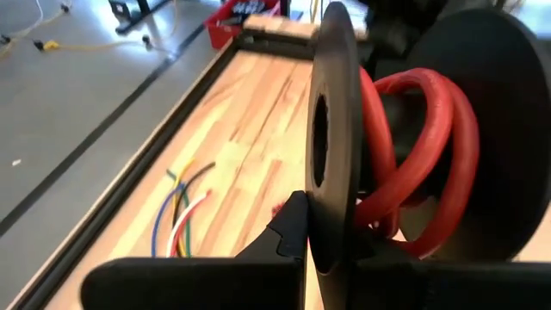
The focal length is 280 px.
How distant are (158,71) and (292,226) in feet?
7.433

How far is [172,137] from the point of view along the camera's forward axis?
0.494 metres

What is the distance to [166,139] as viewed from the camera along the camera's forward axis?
1.590ft

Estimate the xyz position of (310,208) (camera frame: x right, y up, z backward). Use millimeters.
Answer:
(10, -17, -90)

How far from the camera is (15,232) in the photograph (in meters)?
1.303

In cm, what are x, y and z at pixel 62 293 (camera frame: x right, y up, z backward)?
(-26.6, -16.7, -33.9)

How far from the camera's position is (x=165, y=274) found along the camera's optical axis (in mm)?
34

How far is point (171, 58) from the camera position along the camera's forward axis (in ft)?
7.022

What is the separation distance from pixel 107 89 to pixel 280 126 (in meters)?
1.917

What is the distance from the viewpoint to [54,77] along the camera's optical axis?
2055 mm

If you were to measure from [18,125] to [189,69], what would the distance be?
113.2 cm

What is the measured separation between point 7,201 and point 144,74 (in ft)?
3.642

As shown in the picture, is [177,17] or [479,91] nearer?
[479,91]

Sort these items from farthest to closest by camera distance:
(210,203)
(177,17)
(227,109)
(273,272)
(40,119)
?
(177,17) > (40,119) > (227,109) > (210,203) > (273,272)

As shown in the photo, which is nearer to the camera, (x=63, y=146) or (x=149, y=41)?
(x=63, y=146)

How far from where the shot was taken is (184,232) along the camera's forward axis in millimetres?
380

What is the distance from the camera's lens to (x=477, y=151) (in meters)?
0.076

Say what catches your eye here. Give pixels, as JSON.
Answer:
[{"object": "red cord", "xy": [422, 146]}, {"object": "black spool", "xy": [336, 139]}]
